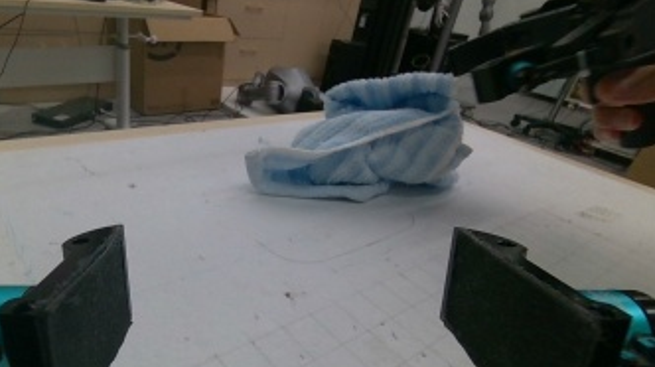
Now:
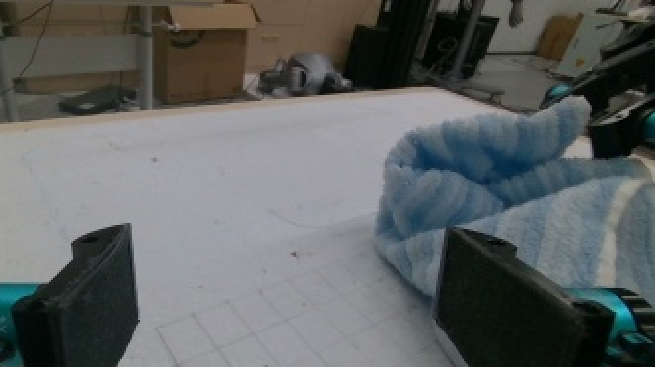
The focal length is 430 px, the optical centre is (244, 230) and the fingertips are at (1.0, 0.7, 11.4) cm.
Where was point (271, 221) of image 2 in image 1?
[261, 257]
